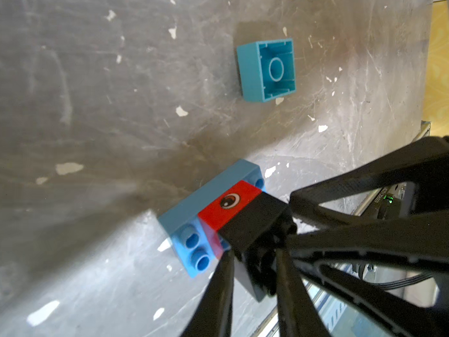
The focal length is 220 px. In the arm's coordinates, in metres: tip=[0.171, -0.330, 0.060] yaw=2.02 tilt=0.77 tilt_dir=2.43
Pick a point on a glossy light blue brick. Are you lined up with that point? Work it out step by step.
Glossy light blue brick: pixel (266, 59)
Spot straight below the gripper: (251, 261)
Error right in the picture: about 0.042 m
Error up in the picture: about 0.087 m
Picture right, in the arm's axes = (cos(yaw), sin(yaw)) = (cos(2.02), sin(2.02)) = (-0.434, 0.901)
Picture up, in the arm's axes = (-sin(yaw), cos(yaw)) = (-0.901, -0.434)
Move = error right * picture right + error up * picture up = 0.042 * (-0.434, 0.901) + 0.087 * (-0.901, -0.434) = (-0.097, 0.000) m
Goal = tip + move = (0.171, -0.330) + (-0.097, 0.000) = (0.074, -0.330) m
Length of the move = sqrt((-0.097)^2 + 0.000^2) = 0.097 m
Lined up (within 0.02 m)? 0.097 >= 0.02, so no
